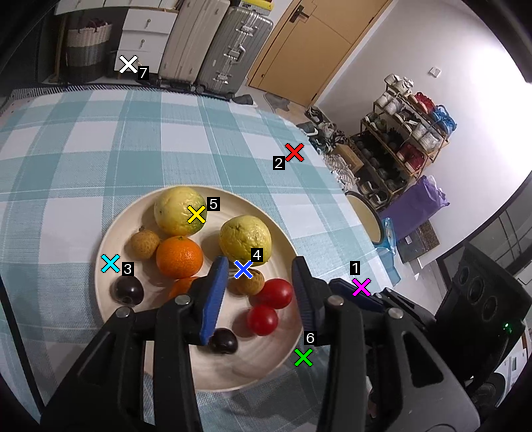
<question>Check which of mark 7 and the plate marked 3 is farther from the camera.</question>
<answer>Mark 7.</answer>
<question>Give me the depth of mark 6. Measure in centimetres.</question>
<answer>About 17.5 centimetres.</answer>
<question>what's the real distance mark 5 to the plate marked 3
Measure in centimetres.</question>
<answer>About 8.9 centimetres.</answer>
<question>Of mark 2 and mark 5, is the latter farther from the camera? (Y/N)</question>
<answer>N.</answer>
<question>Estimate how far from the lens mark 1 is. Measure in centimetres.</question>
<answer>About 27.7 centimetres.</answer>
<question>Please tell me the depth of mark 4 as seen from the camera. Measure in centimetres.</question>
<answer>About 20.5 centimetres.</answer>
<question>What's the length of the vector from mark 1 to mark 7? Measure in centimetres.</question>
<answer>About 169.1 centimetres.</answer>
